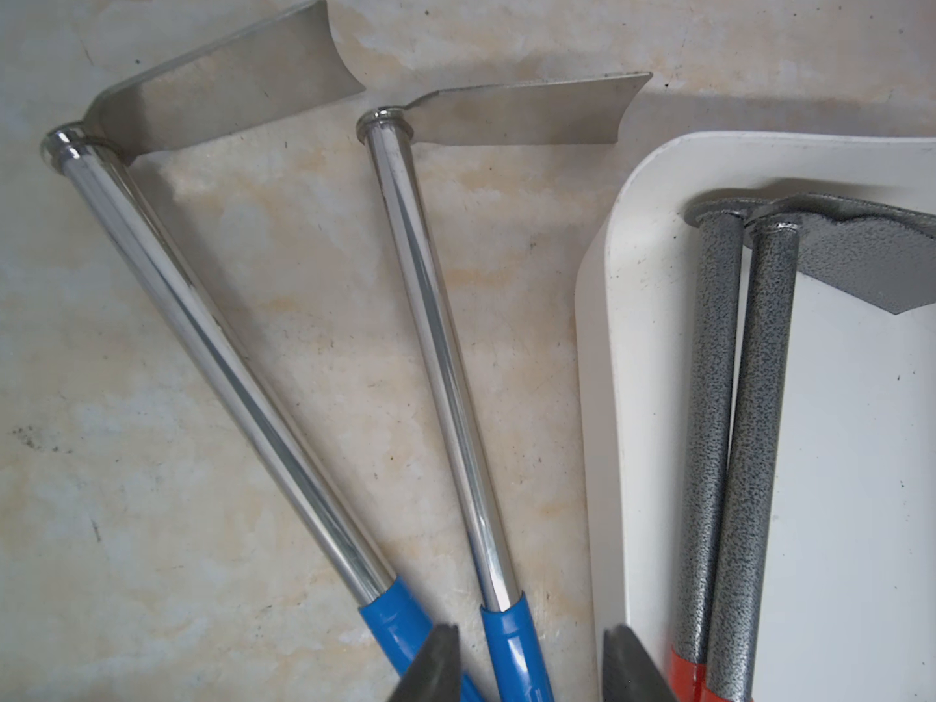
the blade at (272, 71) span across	0.04 metres
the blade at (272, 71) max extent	0.11 metres
